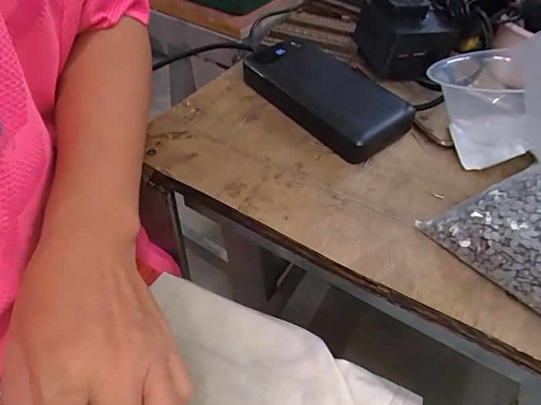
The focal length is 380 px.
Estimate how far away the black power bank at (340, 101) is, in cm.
34.4
